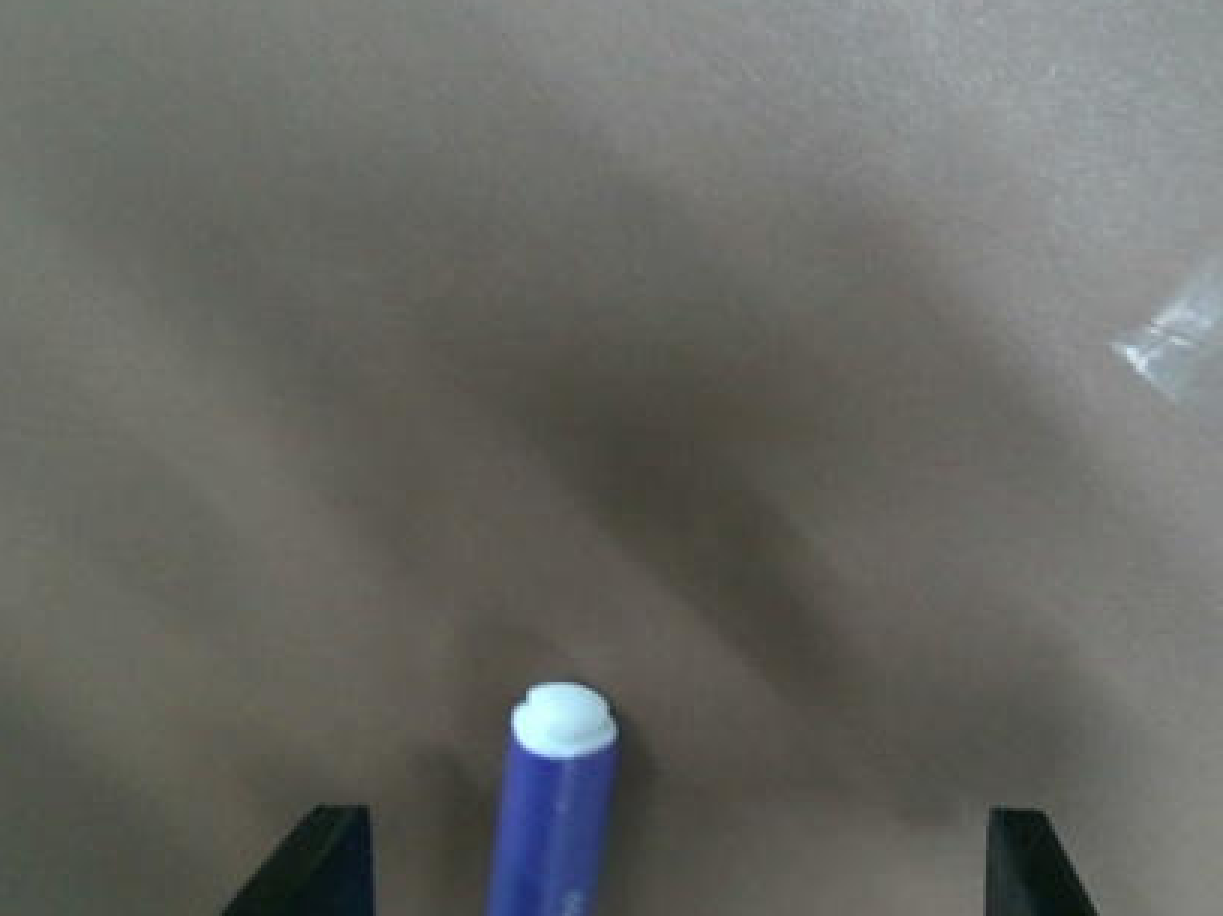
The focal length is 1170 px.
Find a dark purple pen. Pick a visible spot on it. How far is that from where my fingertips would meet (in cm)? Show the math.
Where the fingertips would meet: at (678, 846), depth ≈ 16.4 cm
Dark purple pen: at (548, 905), depth ≈ 17.1 cm
Ahead = object depth - fingertip depth = 17.1 - 16.4 = 0.7 cm
Right of the fingertips ≈ -2.0 cm
Down from the fingertips ≈ 1.1 cm
Straight-line distance = √(ahead² + right² + down²) = √(0.7² + (-2.0)² + 1.1²) = 2.4 cm
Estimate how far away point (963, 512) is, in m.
0.16
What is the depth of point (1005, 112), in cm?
15.2
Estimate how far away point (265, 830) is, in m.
0.18
